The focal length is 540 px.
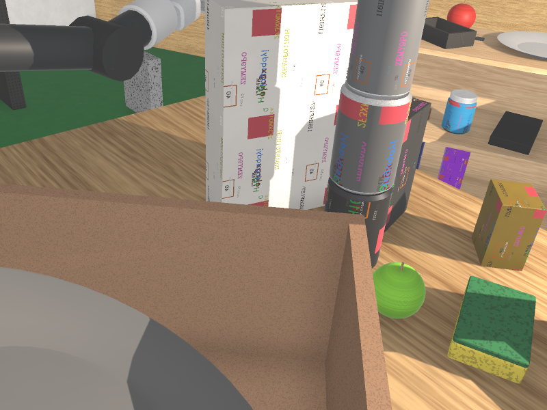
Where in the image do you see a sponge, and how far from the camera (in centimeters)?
(494, 329), 54.2 centimeters

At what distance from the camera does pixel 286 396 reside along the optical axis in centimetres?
49.1

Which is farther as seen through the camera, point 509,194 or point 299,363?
point 509,194

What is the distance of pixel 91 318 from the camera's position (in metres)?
0.371

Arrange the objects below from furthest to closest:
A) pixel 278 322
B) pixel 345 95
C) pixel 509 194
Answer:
pixel 509 194
pixel 345 95
pixel 278 322

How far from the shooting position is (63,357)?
0.336 metres

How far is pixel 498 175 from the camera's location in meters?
1.606

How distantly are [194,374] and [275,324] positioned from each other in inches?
5.55

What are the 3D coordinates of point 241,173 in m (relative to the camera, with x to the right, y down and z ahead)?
(-0.041, -0.039, 0.673)

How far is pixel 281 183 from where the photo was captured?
0.711 m

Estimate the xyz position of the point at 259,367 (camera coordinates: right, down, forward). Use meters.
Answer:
(-0.013, 0.156, 0.516)

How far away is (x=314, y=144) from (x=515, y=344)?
13.09 inches

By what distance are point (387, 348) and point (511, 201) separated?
0.777ft

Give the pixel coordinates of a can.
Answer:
[368, 141]

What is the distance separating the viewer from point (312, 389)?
1.640 feet

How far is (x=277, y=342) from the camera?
517mm

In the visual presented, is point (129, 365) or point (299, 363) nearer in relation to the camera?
point (129, 365)

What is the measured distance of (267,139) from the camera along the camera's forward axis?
2.178 ft

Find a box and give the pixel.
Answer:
[273,98]

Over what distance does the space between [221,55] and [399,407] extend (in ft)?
1.313
